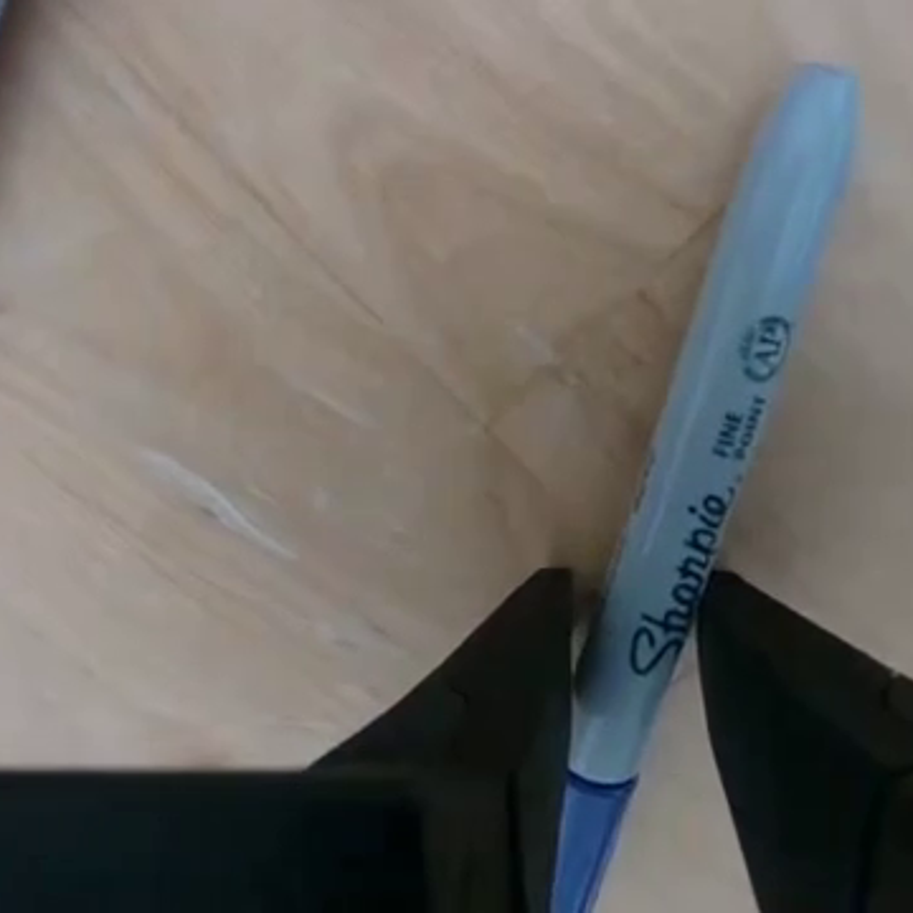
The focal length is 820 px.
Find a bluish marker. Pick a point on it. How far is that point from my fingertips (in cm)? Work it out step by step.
Where the fingertips would meet: at (629, 600), depth: about 10.9 cm
Bluish marker: at (711, 483), depth: about 9.0 cm
Ahead = object depth - fingertip depth = 9.0 - 10.9 = -1.9 cm
Right of the fingertips: about 0.7 cm
Down from the fingertips: about -1.6 cm
Straight-line distance = sqrt(ahead^2 + right^2 + down^2) = sqrt((-1.9)^2 + 0.7^2 + (-1.6)^2) = 2.6 cm
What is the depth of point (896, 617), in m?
0.104
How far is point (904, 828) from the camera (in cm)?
5.5
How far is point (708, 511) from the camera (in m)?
0.091
